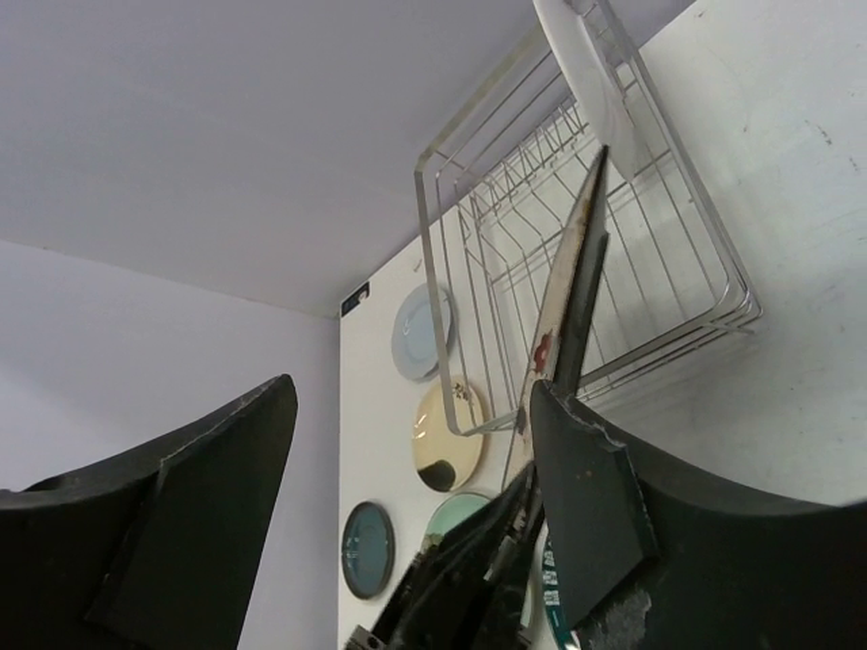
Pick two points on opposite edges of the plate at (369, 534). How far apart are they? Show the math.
Real span ≈ 13.8 cm
Opposite edges: (367, 501), (367, 597)
Span in the image = 597 − 501 = 96 px
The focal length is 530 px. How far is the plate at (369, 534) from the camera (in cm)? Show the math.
Distance from the camera = focal length × real span ÷ span in the image = 530 × 13.8 ÷ 96 = 76.2 cm
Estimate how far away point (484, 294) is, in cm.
72.9
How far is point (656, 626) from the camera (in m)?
0.07
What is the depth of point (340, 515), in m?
0.92
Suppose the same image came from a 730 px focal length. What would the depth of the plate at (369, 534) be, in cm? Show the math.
Distance from the camera = focal length × real span ÷ span in the image = 730 × 13.8 ÷ 96 = 104.9 cm
